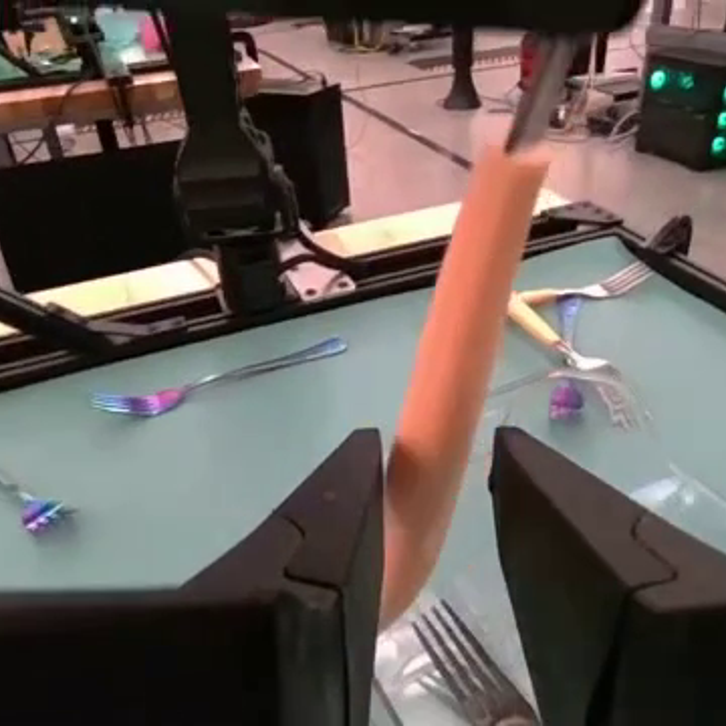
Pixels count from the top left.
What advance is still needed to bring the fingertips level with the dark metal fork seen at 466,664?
around 14.4 centimeters

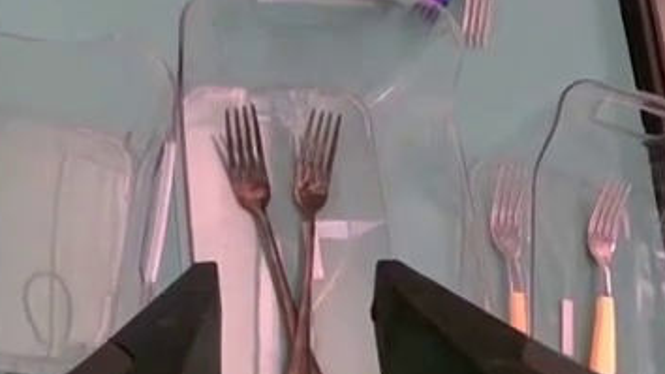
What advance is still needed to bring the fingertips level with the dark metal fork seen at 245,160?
around 29.8 centimeters

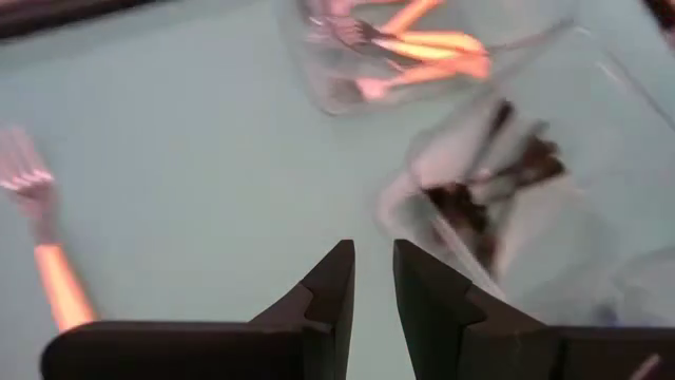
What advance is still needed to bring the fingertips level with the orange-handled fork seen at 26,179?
around 14.1 centimeters

